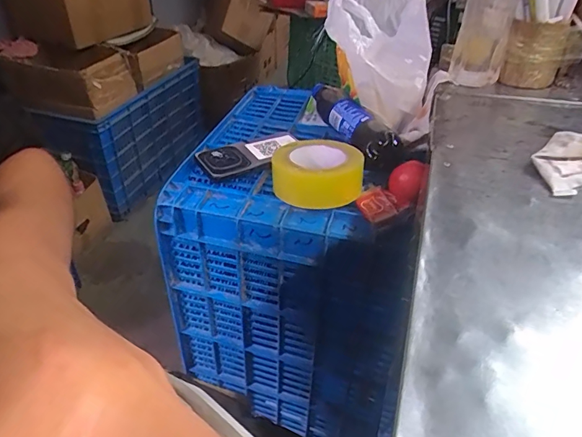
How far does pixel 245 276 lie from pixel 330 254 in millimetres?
139

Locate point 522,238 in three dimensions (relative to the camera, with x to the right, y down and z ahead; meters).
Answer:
(0.197, 0.017, 0.376)

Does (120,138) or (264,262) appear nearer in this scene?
(264,262)

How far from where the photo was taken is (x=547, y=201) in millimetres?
419

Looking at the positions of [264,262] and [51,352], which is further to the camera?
[264,262]

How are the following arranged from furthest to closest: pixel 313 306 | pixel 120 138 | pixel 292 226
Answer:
1. pixel 120 138
2. pixel 313 306
3. pixel 292 226

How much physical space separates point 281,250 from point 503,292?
1.032 feet

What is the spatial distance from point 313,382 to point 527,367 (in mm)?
502

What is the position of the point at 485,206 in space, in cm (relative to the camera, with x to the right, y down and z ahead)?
(18.3, -1.1, 41.5)

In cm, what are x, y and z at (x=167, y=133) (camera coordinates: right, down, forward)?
(-51.9, -35.9, 186.0)

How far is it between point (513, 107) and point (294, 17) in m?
1.09

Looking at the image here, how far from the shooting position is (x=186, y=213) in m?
0.60

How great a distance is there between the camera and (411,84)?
0.70 m

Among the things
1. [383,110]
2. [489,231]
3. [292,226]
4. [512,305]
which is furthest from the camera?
[383,110]

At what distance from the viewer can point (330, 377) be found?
71.1 cm

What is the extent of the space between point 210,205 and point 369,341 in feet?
0.99

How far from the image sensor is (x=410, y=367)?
274mm

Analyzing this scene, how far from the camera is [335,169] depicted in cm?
55.2

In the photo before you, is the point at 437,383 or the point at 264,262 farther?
the point at 264,262

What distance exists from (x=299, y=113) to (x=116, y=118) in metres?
0.92

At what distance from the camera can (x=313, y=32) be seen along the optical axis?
1432 millimetres

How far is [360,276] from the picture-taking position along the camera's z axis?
0.58m

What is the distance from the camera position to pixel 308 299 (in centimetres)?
64.1
